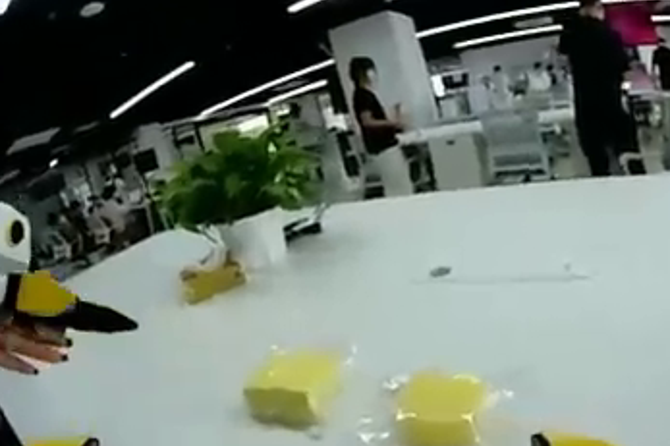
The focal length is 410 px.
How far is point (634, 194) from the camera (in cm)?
71.9
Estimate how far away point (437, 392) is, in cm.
33.1
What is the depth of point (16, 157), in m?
4.778
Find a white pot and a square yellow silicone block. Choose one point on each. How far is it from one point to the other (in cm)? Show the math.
White pot: at (259, 242), depth ≈ 90.2 cm
Square yellow silicone block: at (294, 385), depth ≈ 40.0 cm
Gap in the image plane ≈ 19.9 cm
Depth gap = 90.2 − 40.0 = 50.2 cm
Straight-line distance = √(gap in the image plane² + depth gap²) = √(19.9² + 50.2²) = 54.0 cm
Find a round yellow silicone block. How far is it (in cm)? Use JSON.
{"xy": [441, 410], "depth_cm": 30.8}
